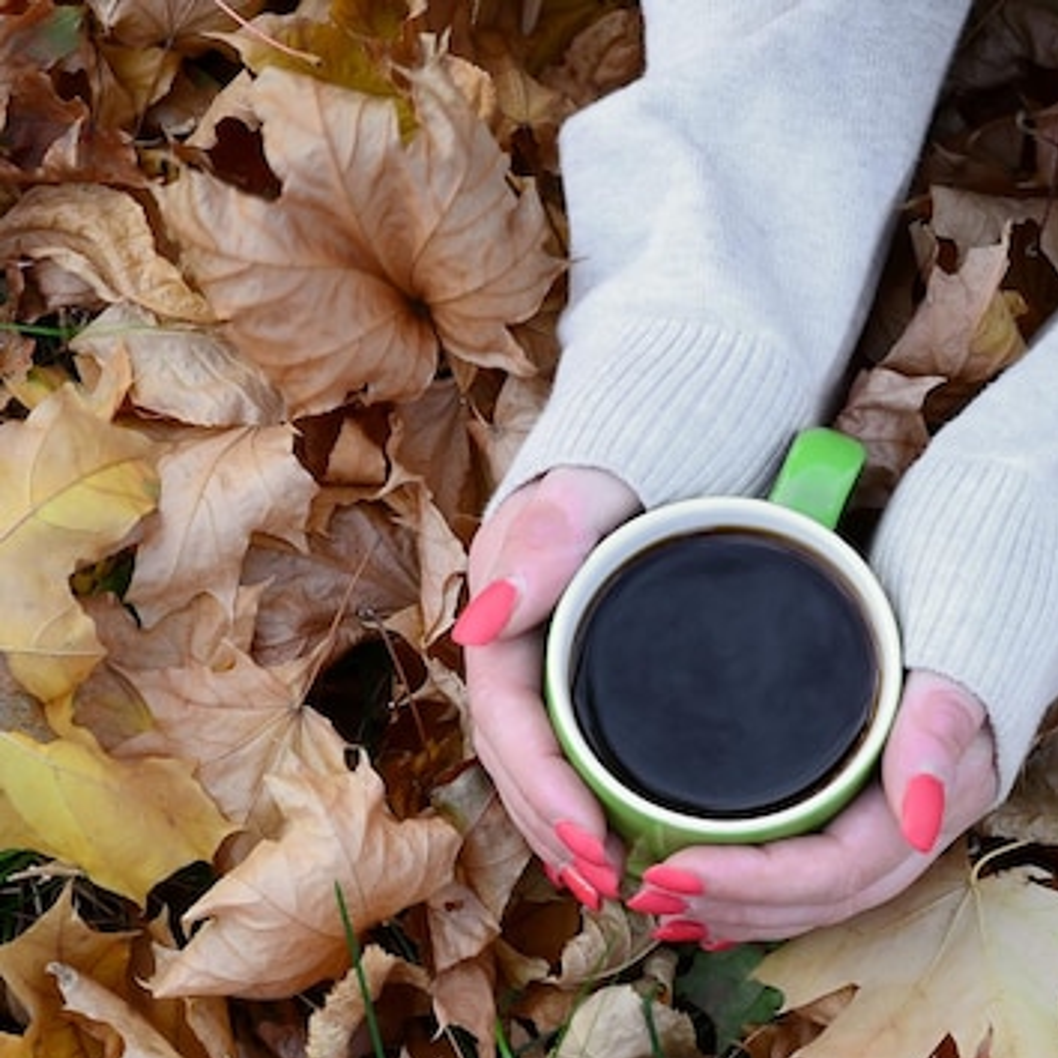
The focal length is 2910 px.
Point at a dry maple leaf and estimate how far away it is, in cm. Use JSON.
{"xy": [366, 243], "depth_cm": 79.3}
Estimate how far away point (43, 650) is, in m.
0.772
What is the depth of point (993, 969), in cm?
77.6
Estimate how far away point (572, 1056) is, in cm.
79.0
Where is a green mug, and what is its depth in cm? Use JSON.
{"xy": [727, 661], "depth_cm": 71.5}
